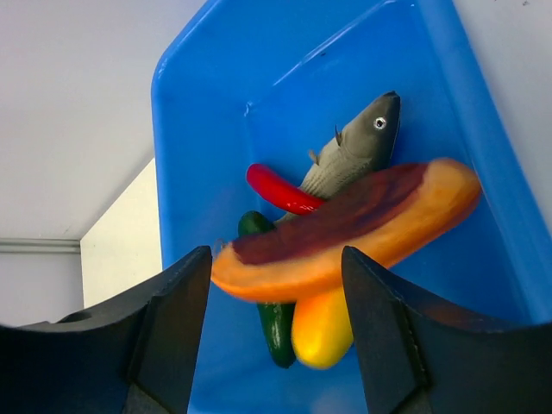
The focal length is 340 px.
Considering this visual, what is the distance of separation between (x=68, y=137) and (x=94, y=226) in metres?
0.311

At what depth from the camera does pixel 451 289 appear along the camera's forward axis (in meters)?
0.272

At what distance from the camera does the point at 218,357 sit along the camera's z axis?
33.6cm

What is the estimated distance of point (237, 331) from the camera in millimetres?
358

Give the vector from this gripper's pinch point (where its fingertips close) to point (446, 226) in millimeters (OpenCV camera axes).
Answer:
(113, -9, 75)

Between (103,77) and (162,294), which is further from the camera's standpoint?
(103,77)

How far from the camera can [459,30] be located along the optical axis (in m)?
0.175

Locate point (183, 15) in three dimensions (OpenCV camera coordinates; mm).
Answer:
(-121, -246, 422)

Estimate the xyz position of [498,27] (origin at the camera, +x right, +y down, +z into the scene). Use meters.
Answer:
(0.178, -0.149, 0.270)

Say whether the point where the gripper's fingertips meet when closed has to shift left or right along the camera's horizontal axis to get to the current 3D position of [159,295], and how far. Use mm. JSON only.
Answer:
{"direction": "left", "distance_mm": 31}

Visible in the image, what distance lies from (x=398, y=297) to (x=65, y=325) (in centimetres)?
7.7

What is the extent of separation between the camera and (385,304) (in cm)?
9.2

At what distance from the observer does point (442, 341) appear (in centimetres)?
6.0

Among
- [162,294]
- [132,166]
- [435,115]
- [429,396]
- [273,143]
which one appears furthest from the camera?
[132,166]

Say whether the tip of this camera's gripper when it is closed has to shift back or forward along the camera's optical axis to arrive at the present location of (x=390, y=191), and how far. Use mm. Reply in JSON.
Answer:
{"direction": "forward", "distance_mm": 101}

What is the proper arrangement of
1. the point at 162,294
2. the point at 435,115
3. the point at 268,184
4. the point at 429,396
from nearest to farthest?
1. the point at 429,396
2. the point at 162,294
3. the point at 435,115
4. the point at 268,184

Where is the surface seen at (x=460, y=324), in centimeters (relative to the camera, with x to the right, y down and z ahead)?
(3.5, 2.2, 6.5)

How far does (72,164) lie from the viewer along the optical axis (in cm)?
60.5

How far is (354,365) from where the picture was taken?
11.90 inches

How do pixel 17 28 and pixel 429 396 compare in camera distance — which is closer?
pixel 429 396

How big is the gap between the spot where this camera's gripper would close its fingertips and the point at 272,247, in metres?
0.158

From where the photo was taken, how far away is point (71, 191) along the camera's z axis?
0.677 meters

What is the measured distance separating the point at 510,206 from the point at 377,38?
0.259 metres

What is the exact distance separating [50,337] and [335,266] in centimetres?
22.1

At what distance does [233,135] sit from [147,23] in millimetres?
172

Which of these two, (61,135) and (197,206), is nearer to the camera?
(197,206)

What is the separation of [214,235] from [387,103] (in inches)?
8.80
